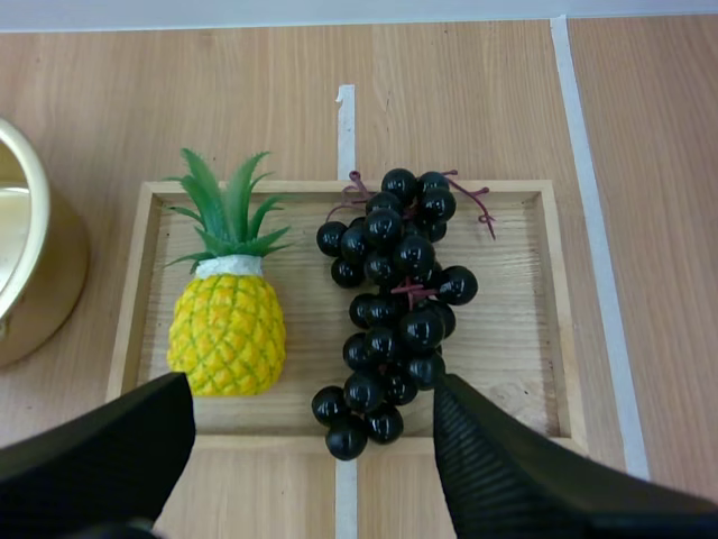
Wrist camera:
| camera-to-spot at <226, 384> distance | 0.207 m. |
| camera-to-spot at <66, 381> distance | 0.267 m. |
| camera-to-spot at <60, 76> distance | 0.332 m. |
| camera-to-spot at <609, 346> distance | 0.264 m. |
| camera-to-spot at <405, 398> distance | 0.221 m. |
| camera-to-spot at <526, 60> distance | 0.324 m. |
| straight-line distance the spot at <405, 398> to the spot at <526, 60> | 0.266 m. |
